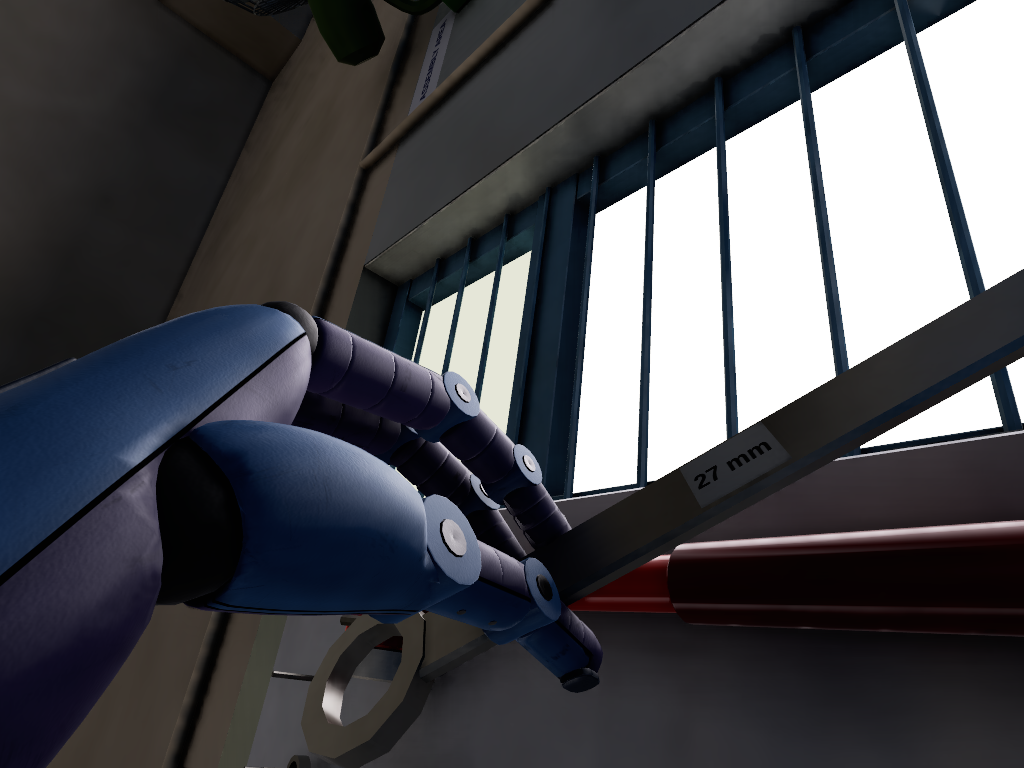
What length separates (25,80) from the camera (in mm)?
3062

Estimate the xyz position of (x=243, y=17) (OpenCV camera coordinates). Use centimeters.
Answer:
(-165.6, -226.1, 369.2)

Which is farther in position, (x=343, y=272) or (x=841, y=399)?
(x=343, y=272)

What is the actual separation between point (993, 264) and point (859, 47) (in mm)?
310

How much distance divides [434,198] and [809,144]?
659mm

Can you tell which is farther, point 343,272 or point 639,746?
point 343,272

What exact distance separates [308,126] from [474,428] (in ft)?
8.35

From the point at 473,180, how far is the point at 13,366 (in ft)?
9.32

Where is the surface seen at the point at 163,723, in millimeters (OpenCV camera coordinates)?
(-609, 593, 1046)

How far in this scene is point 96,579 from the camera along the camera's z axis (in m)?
0.06

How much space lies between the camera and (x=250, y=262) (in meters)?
2.13

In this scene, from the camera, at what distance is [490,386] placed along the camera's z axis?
0.97 meters

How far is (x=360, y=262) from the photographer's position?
124.7 cm

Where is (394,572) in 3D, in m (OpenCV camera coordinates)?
(-0.021, 0.033, 0.105)

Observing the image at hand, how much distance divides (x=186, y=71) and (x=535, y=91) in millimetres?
3704

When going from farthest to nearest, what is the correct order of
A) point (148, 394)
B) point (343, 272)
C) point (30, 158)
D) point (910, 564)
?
point (30, 158) → point (343, 272) → point (910, 564) → point (148, 394)

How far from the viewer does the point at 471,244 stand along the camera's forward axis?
1084 mm

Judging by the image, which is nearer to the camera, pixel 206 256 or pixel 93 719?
pixel 93 719

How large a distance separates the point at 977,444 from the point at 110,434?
25.3 cm

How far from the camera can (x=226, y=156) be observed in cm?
372.4

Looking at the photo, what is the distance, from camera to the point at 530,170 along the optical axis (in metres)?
0.94

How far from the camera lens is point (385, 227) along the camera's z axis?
3.999ft

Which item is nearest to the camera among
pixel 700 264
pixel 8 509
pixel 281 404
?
pixel 8 509
